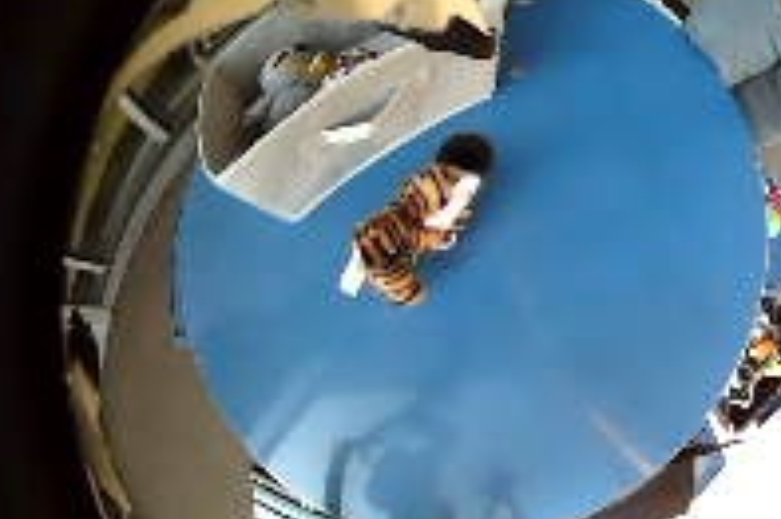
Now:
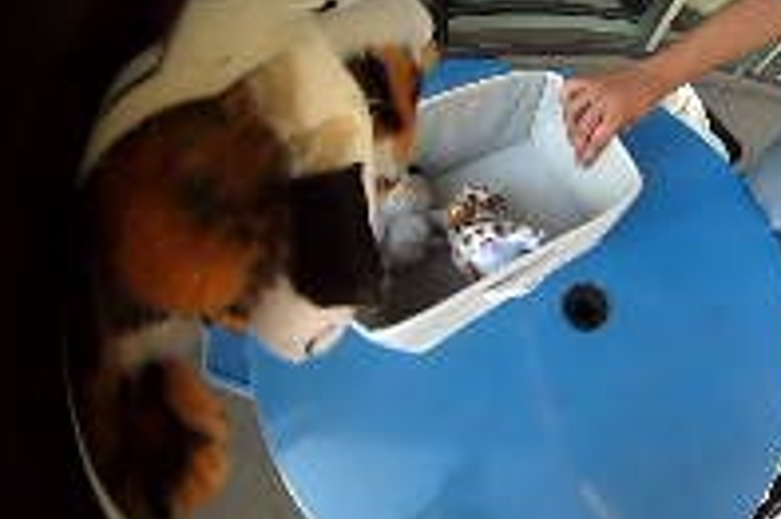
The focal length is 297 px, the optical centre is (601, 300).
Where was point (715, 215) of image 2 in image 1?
[642, 59]
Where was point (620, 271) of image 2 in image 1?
[510, 116]
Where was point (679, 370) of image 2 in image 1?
[593, 225]
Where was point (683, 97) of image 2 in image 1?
out of view
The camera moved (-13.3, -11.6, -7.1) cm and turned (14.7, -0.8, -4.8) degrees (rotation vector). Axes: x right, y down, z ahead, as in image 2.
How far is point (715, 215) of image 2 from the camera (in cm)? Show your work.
In image 1: (642, 59)
Lens distortion: too large to triangulate
Depth ~ 59.7 cm
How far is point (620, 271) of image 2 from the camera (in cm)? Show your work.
In image 1: (510, 116)
Lens distortion: too large to triangulate
Depth ~ 48.7 cm
